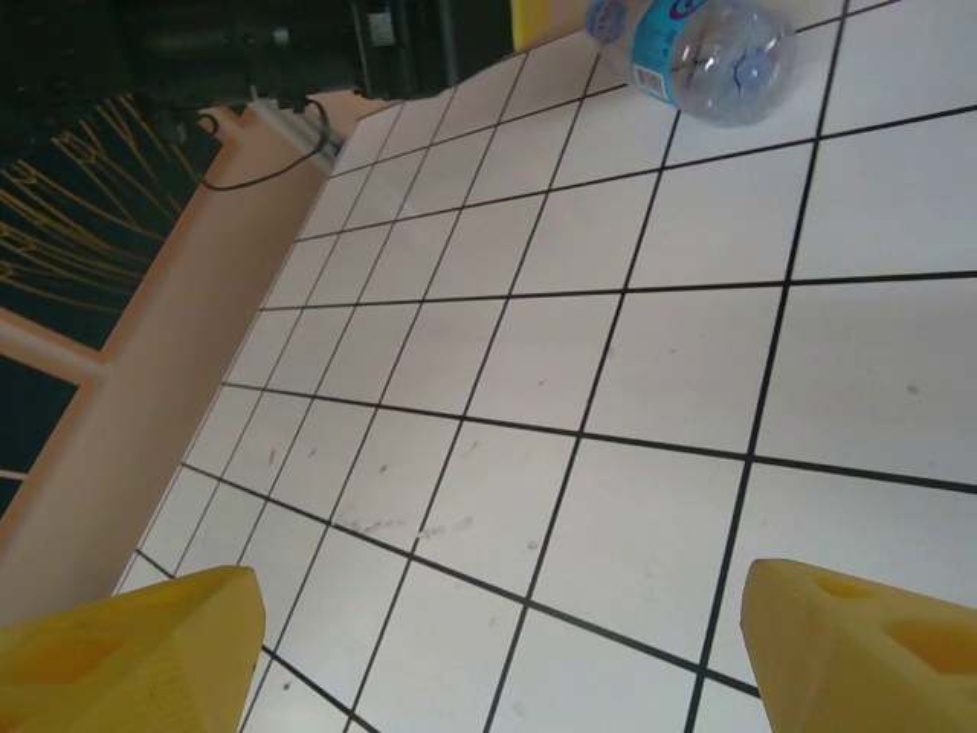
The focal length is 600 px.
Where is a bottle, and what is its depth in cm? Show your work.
Pixel: (718, 60)
Edge pixels: (606, 62), (794, 62)
Apparent size = 794 - 606 = 188 px
True size ≈ 12.3 cm
Distance from the camera = focal length · true size / apparent size = 600 · 12.3 / 188 = 39.3 cm
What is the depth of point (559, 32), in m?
0.586
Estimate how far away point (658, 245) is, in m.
0.391
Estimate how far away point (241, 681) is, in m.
0.087
